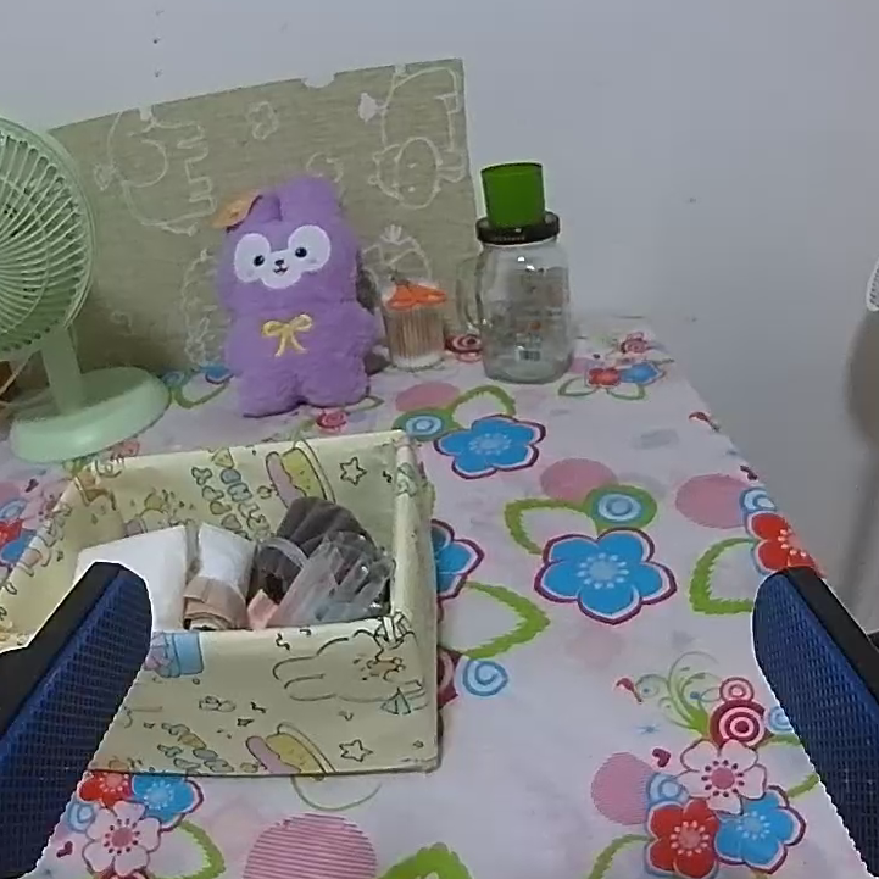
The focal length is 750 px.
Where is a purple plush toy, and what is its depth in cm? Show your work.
Location: (304, 335)
Edges: (224, 303), (357, 286)
Size in the image = √((357 − 224)² + (303 − 286)²) = 134 px
Real size ≈ 12.4 cm
Distance from the camera = focal length × real size / size in the image = 750 × 12.4 / 134 = 69.4 cm
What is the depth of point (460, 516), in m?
0.49
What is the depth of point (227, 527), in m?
0.41
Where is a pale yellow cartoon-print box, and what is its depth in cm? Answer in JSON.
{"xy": [317, 699], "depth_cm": 27.9}
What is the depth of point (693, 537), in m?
0.44
